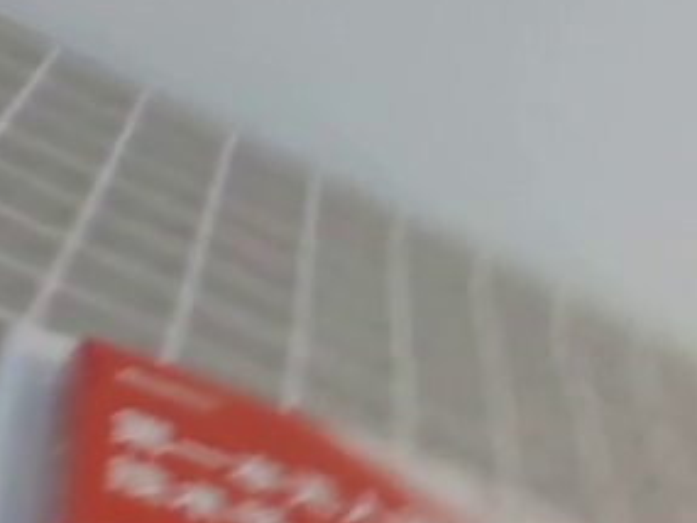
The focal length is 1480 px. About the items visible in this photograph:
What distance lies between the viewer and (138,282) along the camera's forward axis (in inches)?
21.98

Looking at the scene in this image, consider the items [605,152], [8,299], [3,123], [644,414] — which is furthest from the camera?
[605,152]

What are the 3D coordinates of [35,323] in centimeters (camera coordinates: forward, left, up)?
(49.2, 10.4, -2.1)

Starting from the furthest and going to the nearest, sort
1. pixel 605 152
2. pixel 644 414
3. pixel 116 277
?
pixel 605 152 → pixel 644 414 → pixel 116 277

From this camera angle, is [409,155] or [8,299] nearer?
[8,299]

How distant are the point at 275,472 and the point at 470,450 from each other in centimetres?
18.1

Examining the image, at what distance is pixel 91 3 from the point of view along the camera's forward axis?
744mm

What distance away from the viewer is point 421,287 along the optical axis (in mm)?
699

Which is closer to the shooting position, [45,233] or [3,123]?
[45,233]

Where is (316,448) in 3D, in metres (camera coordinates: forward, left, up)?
(0.429, 0.009, -0.055)

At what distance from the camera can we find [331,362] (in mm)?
578

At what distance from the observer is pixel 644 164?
76.3 centimetres

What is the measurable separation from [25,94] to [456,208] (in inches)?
9.15

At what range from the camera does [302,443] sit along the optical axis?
42.6 centimetres

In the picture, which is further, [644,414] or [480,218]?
[480,218]

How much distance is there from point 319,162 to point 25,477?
0.410 meters

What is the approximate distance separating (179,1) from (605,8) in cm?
20.8

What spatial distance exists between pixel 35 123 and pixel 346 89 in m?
0.175

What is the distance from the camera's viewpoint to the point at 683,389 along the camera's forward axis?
762 mm

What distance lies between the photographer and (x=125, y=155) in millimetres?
664

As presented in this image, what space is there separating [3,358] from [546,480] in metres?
0.242

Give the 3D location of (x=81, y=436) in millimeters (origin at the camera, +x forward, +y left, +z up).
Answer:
(379, 69, -45)

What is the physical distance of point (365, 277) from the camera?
0.676m
